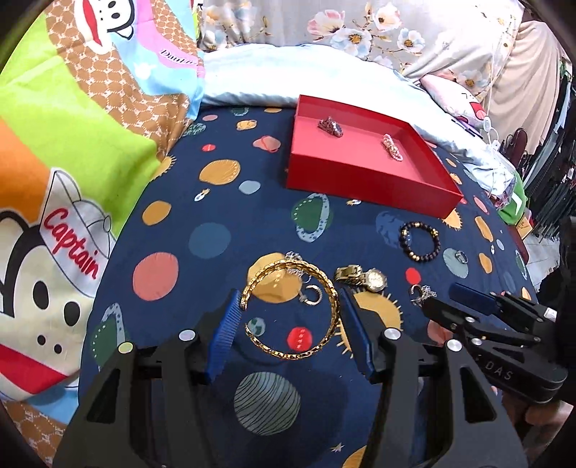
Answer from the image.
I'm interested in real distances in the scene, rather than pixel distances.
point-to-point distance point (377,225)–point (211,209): 18.6 cm
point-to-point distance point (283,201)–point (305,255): 7.1 cm
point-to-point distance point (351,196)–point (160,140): 28.0 cm
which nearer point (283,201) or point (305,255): point (305,255)
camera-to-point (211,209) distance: 22.3 cm
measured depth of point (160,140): 26.7 cm
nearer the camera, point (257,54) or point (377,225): point (377,225)
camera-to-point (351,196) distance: 25.5 cm
